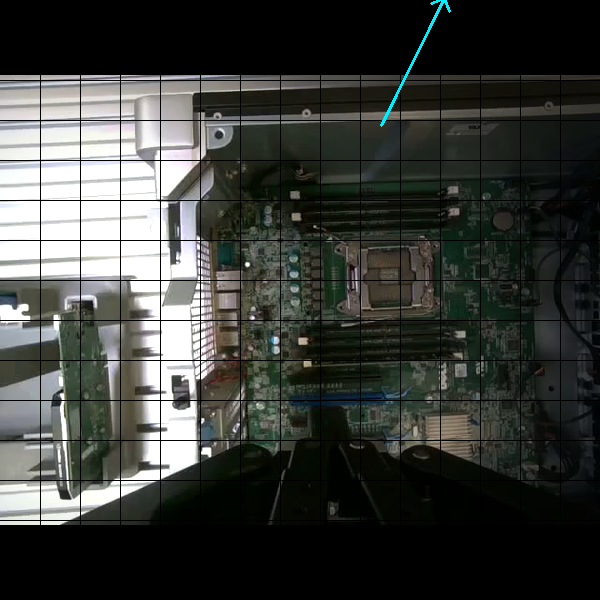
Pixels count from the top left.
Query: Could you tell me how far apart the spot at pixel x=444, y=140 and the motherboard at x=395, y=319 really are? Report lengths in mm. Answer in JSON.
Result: {"answer_mm": 162}
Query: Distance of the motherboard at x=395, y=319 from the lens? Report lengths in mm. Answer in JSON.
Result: {"answer_mm": 356}
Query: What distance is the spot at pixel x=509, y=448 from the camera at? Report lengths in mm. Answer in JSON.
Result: {"answer_mm": 363}
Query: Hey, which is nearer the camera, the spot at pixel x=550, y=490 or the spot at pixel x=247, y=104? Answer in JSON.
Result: {"answer": "spot at pixel x=247, y=104"}
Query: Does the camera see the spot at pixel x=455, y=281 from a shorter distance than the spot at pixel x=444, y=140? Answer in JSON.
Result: {"answer": false}
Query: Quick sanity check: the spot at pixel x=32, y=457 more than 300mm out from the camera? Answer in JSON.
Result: {"answer": true}
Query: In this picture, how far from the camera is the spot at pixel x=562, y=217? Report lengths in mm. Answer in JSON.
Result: {"answer_mm": 363}
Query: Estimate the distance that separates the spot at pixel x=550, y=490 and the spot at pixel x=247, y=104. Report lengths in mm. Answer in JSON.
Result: {"answer_mm": 438}
